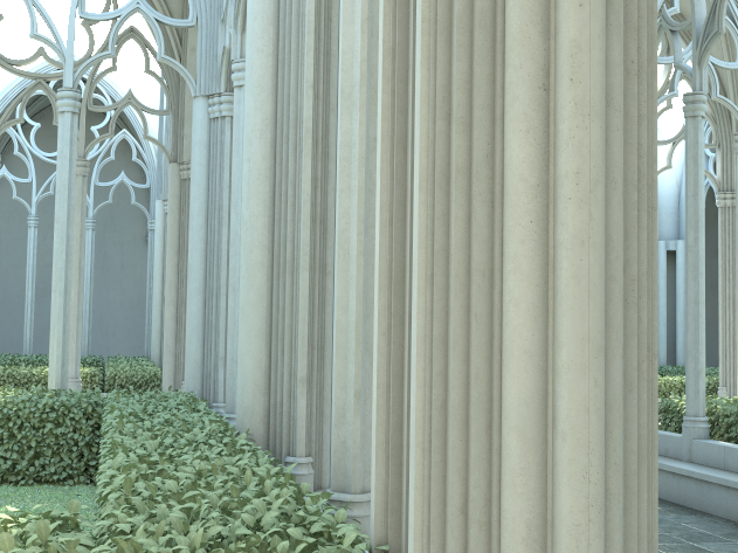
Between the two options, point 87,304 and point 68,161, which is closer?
point 68,161

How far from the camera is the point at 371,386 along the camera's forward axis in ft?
16.4

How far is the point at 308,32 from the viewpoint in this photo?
21.0 feet

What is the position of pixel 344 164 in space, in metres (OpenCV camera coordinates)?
(-0.12, -0.54, 5.01)

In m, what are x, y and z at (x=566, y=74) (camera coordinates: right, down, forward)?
(0.50, -0.51, 2.63)

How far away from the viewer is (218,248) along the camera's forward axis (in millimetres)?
10864

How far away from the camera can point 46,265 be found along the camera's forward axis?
1069 inches

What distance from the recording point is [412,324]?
111 inches

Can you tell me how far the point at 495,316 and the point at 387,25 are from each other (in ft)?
3.51

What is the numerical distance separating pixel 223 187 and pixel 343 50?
5.97 m

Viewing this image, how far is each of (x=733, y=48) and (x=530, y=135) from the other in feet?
52.8

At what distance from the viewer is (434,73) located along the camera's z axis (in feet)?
9.24

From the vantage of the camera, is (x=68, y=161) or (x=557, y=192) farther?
(x=68, y=161)

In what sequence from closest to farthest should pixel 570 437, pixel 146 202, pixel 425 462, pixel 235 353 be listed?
pixel 570 437, pixel 425 462, pixel 235 353, pixel 146 202

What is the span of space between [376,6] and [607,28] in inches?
99.1

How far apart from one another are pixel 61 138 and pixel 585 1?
29.5ft

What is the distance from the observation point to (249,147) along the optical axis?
6531 millimetres

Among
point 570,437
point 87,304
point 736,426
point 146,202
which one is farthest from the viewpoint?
point 146,202

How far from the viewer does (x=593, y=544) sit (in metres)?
2.56

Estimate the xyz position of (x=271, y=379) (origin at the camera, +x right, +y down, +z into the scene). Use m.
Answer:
(-0.60, 0.64, 6.40)

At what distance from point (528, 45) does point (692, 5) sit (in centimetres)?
890

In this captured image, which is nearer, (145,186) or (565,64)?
(565,64)

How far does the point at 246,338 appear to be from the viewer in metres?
6.45
